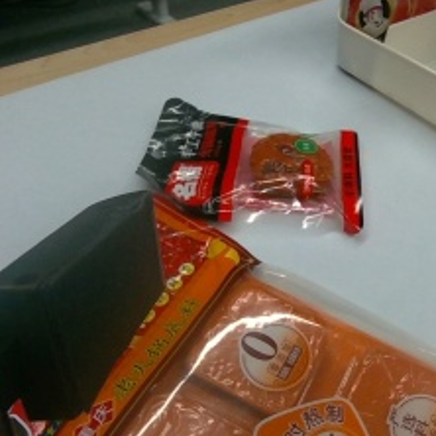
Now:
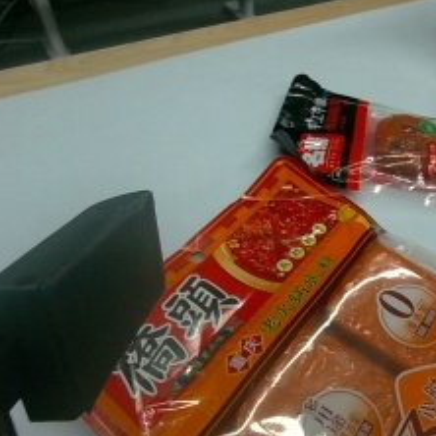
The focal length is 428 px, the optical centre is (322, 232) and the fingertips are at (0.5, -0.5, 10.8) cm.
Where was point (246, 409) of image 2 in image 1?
out of view
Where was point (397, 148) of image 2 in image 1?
[271, 172]
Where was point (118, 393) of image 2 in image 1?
out of view
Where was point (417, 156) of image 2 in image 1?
[291, 178]
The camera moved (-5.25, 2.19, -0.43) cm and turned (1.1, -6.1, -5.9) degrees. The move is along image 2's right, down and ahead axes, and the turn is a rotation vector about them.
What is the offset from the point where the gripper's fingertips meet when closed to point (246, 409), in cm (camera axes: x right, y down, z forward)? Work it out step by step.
Same point in image 1: out of view, so can't triangulate
Depth by eye ≈ 18.0 cm
Right of the camera = (x − centre x) × depth ÷ focal length = (246 − 322) × 18.0 ÷ 428 = -3.2 cm
Down from the camera = (y − centre y) × depth ÷ focal length = (409 − 232) × 18.0 ÷ 428 = 7.4 cm
From the fingertips = (right, down, depth) − fingertips = (-3.2, 7.4, 18.0) − (0.5, -0.5, 10.8) = (-3.7, 7.9, 7.2) cm
Between the fingers? no
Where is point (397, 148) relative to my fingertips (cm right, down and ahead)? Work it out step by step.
Same point in image 1: (271, 172)
Lens distortion: small
Without the rotation = (271, 172) rotated by (-1.1, 6.1, 5.9) degrees = (323, 178)
Parallax in x = 323 − 397 = -74 px
Pixels from centre = 323 − 322 = 1 px
Depth = (focal length × move right − pixels from centre × move ahead) ÷ parallax = (428 × (-5.25) − 1 × (-0.43)) ÷ (-74) = (-2247 − (-0.43)) ÷ (-74) = -2246.57 ÷ (-74) = 30.4 cm
Right of the camera = (x − centre x) × depth ÷ focal length = (397 − 322) × 30.4 ÷ 428 = 5.3 cm
Down from the camera = (y − centre y) × depth ÷ focal length = (148 − 232) × 30.4 ÷ 428 = -6.0 cm
From the fingertips = (right, down, depth) − fingertips = (5.3, -6.0, 30.4) − (0.5, -0.5, 10.8) = (4.8, -5.5, 19.6) cm
Between the fingers? no
